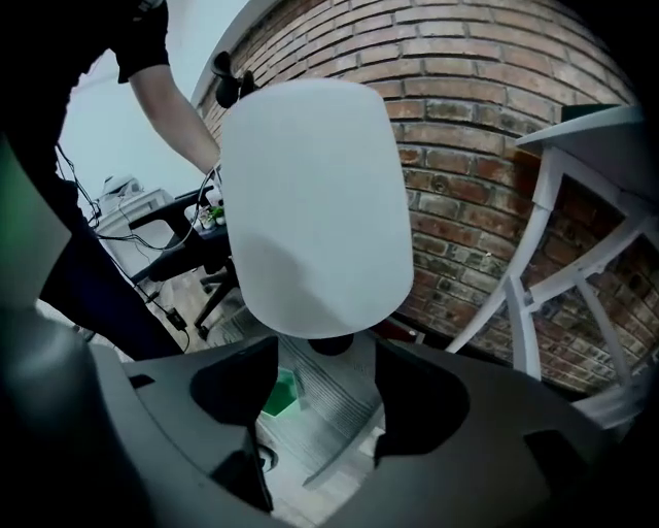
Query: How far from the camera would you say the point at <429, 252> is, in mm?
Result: Looks like 418 millimetres.
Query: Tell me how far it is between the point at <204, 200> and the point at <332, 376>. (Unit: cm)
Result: About 107.9 centimetres, straight-line.
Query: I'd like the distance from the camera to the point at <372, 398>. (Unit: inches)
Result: The camera is 8.3 inches from the point at <372, 398>.
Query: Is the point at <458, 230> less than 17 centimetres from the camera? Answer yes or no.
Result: No.
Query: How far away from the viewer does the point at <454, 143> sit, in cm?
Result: Somewhere near 24.5 centimetres.
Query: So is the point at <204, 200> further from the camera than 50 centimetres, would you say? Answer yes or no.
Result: Yes.
